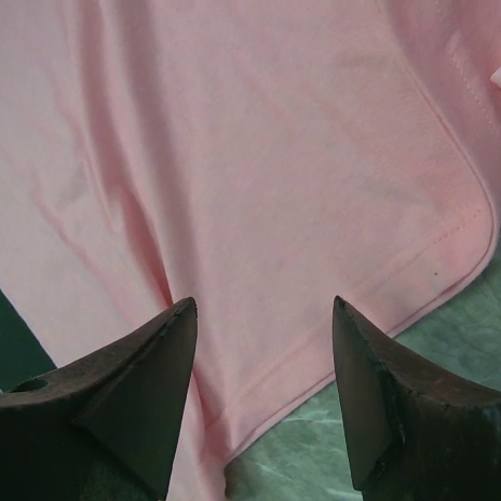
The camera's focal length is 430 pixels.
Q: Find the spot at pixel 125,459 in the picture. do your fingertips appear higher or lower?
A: higher
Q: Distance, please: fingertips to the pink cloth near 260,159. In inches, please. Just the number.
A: 3.3
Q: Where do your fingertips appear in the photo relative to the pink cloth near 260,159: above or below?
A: below
